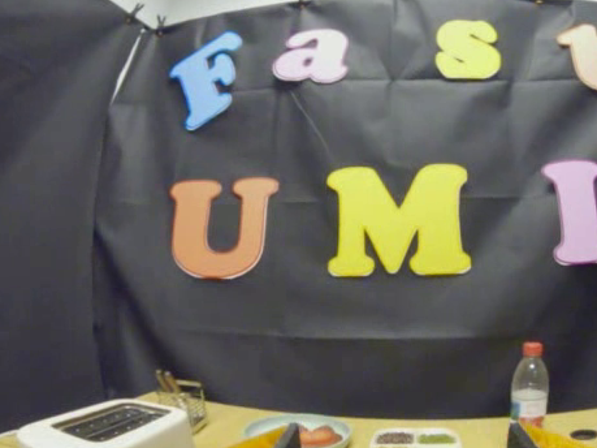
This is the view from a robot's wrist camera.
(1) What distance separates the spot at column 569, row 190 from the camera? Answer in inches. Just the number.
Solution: 35.8
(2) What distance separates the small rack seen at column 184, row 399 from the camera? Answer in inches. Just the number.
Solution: 29.3
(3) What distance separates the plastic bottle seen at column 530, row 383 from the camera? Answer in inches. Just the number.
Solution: 21.3
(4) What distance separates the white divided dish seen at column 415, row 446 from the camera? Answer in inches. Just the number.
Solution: 24.3
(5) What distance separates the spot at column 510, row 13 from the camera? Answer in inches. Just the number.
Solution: 41.8
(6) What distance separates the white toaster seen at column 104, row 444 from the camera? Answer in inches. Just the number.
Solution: 13.1
